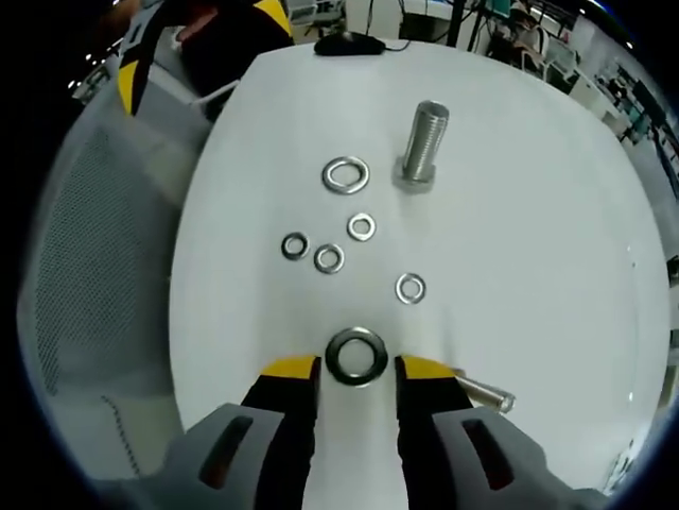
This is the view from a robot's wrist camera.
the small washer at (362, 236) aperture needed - 1.9 centimeters.
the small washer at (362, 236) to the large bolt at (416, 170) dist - 5.7 centimeters.
